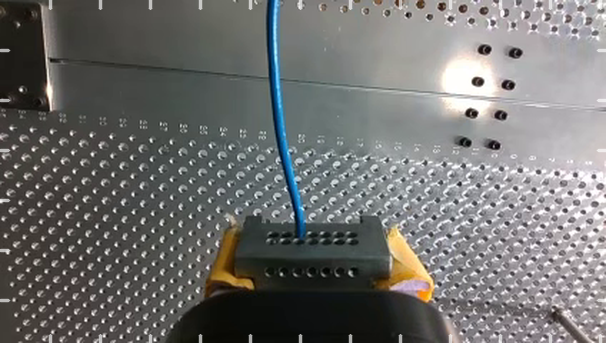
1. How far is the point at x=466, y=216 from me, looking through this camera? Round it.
47 cm
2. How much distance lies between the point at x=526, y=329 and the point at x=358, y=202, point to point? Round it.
26 cm
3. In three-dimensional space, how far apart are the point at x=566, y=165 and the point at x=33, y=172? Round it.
55 cm
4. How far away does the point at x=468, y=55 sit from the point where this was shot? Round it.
42 cm
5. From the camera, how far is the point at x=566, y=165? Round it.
45 cm
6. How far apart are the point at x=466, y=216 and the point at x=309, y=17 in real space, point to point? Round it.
26 cm
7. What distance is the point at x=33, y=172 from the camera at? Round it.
45 cm
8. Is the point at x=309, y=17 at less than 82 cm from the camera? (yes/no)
Yes
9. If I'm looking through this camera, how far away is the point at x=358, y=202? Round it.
46 cm
